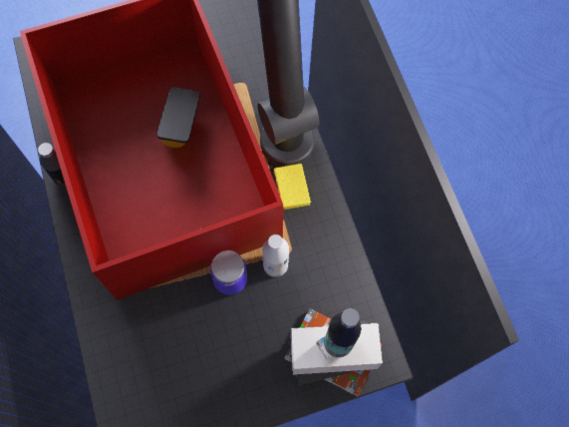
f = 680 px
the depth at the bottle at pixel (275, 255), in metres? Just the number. 1.44
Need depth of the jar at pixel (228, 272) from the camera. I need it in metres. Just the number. 1.46
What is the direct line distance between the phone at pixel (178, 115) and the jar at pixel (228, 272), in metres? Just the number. 0.41
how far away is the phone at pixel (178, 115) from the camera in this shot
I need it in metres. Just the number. 1.62
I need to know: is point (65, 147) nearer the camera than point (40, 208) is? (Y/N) Y
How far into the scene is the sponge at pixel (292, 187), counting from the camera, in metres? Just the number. 1.62
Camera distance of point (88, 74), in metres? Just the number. 1.75
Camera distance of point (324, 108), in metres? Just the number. 2.35
